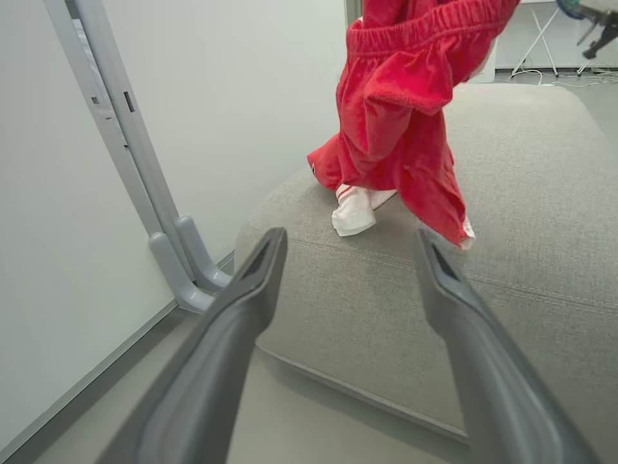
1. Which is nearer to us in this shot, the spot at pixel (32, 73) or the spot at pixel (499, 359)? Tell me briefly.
The spot at pixel (499, 359) is nearer the lens.
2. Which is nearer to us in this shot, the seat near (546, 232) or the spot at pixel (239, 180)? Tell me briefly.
The seat near (546, 232) is nearer the lens.
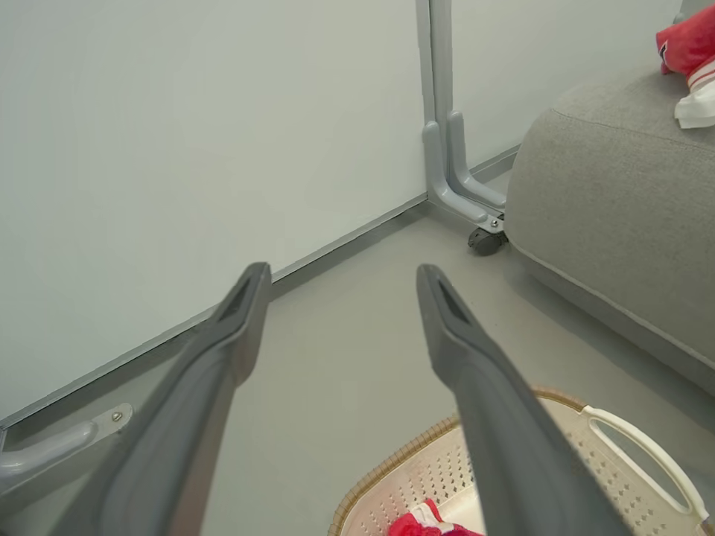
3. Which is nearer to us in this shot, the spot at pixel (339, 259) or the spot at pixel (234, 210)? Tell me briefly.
The spot at pixel (234, 210) is nearer the lens.
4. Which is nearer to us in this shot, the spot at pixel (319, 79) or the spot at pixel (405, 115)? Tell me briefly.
The spot at pixel (319, 79) is nearer the lens.
